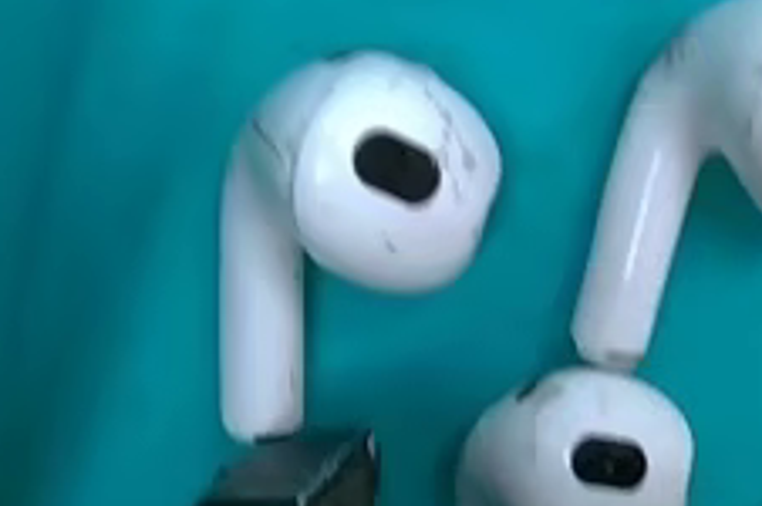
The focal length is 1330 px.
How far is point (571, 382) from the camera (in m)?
0.096
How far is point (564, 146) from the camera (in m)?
0.095
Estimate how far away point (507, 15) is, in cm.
9.2
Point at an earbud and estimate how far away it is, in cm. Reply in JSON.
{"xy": [359, 163], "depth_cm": 8.4}
